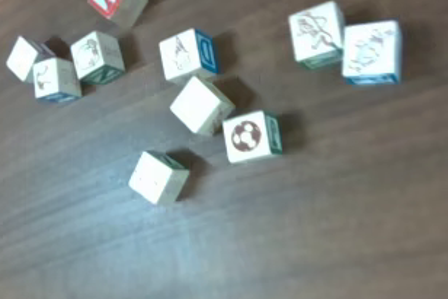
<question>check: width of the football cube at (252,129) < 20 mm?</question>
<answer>no</answer>
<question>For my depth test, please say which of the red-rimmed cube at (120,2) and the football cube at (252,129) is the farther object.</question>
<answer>the red-rimmed cube</answer>
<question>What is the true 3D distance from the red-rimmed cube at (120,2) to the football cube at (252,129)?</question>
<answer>approx. 6.0 in</answer>
